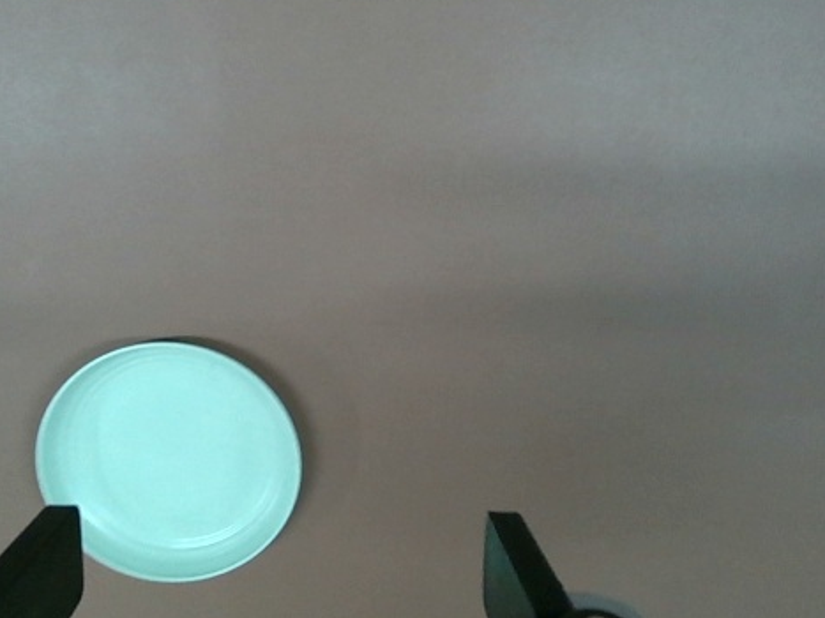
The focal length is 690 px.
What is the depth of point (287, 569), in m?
0.571
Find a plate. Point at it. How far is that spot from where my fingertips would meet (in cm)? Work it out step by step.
Where the fingertips would meet: at (284, 550), depth ≈ 16.4 cm
Plate: at (170, 444), depth ≈ 53.6 cm
Ahead = object depth - fingertip depth = 53.6 - 16.4 = 37.2 cm
Right of the fingertips ≈ -11.2 cm
Down from the fingertips ≈ 5.7 cm
Distance = √(ahead² + right² + down²) = √(37.2² + (-11.2)² + 5.7²) = 39.3 cm
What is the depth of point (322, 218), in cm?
50.4
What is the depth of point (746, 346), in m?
0.538
